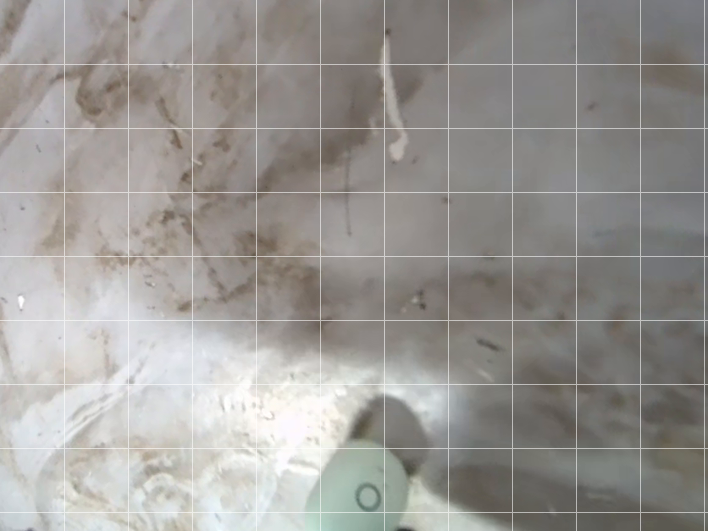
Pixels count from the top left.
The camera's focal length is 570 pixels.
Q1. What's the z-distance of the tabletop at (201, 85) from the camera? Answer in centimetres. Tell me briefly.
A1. Approximately 10.7 centimetres.

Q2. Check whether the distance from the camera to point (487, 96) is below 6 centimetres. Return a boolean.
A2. false

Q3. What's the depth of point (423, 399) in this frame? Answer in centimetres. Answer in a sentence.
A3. Point (423, 399) sits about 11.0 centimetres away.

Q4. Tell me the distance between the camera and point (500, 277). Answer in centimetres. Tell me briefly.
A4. Close to 10.0 centimetres.

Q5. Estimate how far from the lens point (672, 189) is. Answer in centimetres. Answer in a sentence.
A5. The camera is 9.1 centimetres from point (672, 189).

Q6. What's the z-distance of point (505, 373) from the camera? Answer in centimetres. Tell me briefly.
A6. Roughly 10.4 centimetres.

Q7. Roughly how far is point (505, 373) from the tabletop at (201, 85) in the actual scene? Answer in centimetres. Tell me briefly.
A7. Estimated: 7.3 centimetres.

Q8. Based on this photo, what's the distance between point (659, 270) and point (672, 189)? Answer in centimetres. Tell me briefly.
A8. 1.1 centimetres

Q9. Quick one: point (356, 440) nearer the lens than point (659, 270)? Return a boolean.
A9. false

